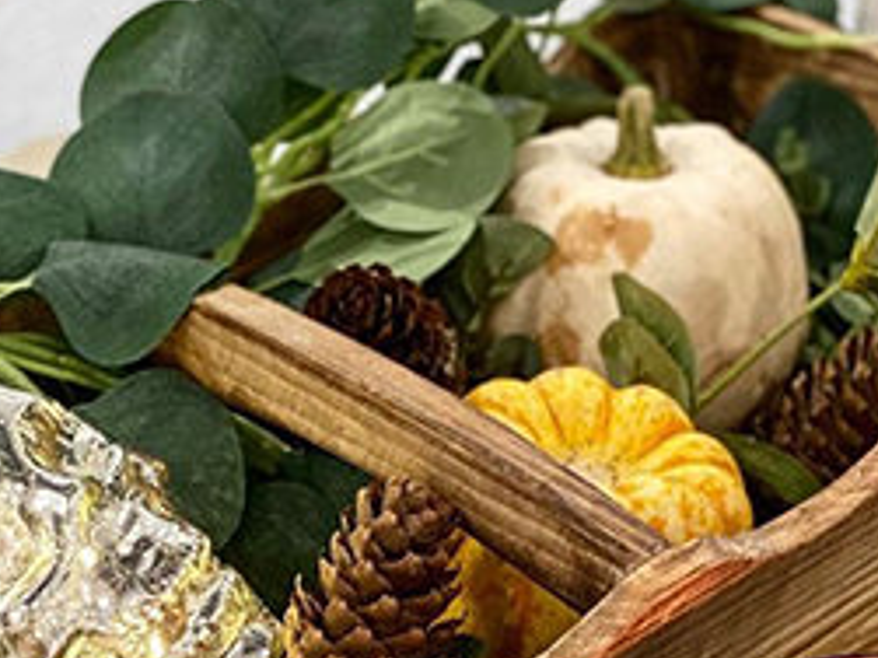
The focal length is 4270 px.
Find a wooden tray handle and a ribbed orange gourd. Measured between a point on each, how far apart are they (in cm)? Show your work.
Wooden tray handle: pixel (411, 439), depth ≈ 103.6 cm
Ribbed orange gourd: pixel (613, 463), depth ≈ 106.4 cm
Difference across the image ≈ 5.1 cm
Depth difference = 106.4 - 103.6 = 2.8 cm
Distance = √(difference across the image² + depth difference²) = √(5.1² + 2.8²) = 5.8 cm
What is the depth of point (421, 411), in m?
1.033
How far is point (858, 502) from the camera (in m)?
1.001
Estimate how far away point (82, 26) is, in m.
1.392
